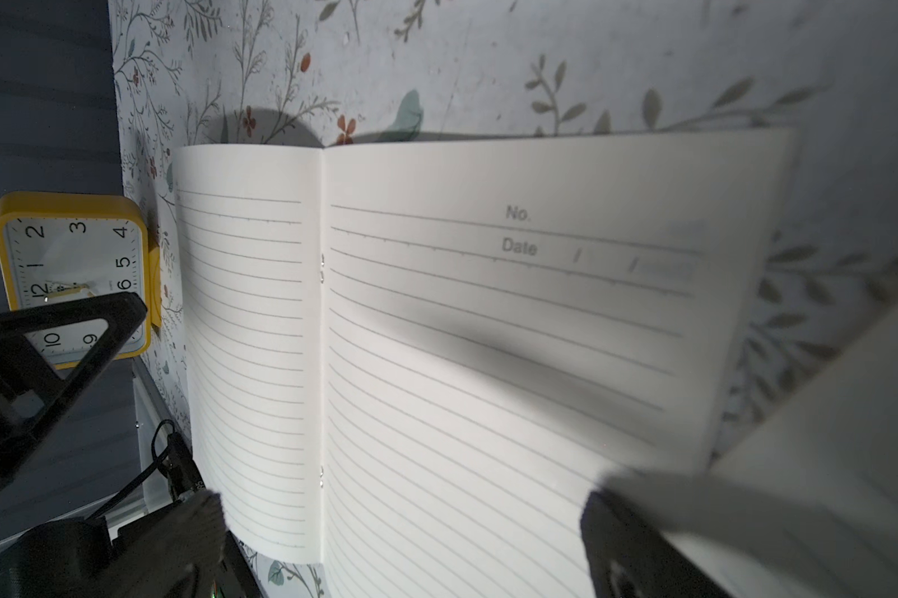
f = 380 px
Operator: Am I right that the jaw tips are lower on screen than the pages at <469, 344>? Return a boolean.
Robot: True.
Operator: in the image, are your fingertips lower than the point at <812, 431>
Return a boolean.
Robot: True.
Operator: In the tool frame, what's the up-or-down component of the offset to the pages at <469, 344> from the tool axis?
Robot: Up 0.023 meters.
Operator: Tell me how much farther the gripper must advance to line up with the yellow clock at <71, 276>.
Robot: 0.236 meters.
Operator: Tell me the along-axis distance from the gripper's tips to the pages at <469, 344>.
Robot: 0.036 meters.
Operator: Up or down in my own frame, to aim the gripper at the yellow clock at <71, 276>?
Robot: Down.
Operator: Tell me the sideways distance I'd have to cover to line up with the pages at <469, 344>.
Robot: Right 0.018 meters.
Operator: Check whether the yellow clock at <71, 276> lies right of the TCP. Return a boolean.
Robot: False
